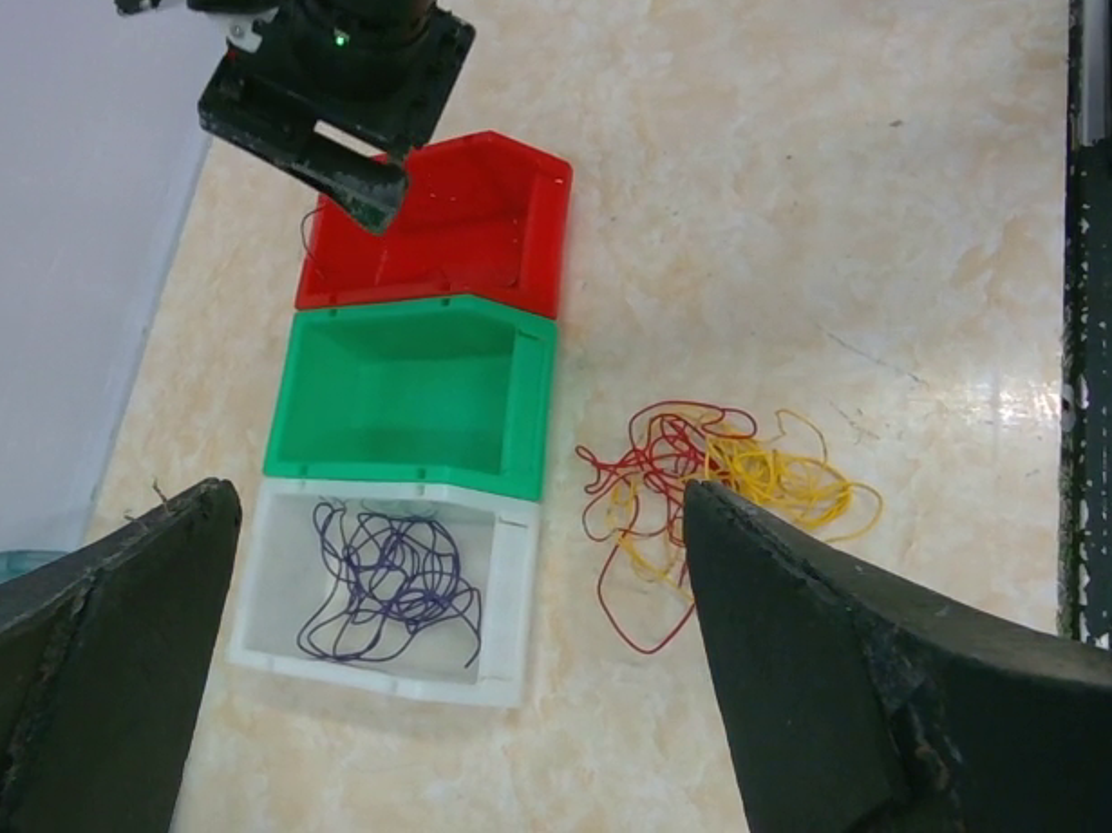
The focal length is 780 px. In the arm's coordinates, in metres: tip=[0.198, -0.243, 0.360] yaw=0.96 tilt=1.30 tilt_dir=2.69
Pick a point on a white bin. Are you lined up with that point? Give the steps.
White bin: pixel (490, 521)
Spot straight below the gripper: (766, 642)
Error right in the picture ≈ -0.158 m
Error up in the picture ≈ 0.081 m
Picture right, in the arm's axes = (cos(yaw), sin(yaw)) = (cos(0.96), sin(0.96)) = (0.574, 0.819)
Picture up, in the arm's axes = (-sin(yaw), cos(yaw)) = (-0.819, 0.574)
Move = error right × picture right + error up × picture up = -0.158 × (0.574, 0.819) + 0.081 × (-0.819, 0.574) = (-0.157, -0.083) m
Goal = tip + move = (0.198, -0.243) + (-0.157, -0.083) = (0.041, -0.326) m
Distance to move = √((-0.157)² + (-0.083)²) = 0.178 m
Lined up (within 0.02 m)? 0.178 ≥ 0.02, so no
